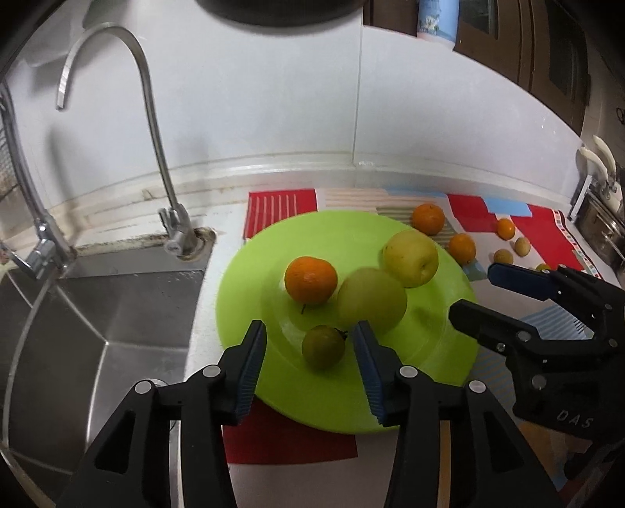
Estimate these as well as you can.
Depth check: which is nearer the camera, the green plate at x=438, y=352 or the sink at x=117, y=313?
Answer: green plate
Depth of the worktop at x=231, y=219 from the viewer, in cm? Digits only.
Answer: 29
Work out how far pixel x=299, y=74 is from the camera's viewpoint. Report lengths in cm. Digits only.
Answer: 22
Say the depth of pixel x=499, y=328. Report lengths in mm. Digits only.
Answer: 87
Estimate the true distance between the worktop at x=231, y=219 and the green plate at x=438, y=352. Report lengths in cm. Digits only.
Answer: 27
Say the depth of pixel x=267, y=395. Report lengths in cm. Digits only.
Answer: 13
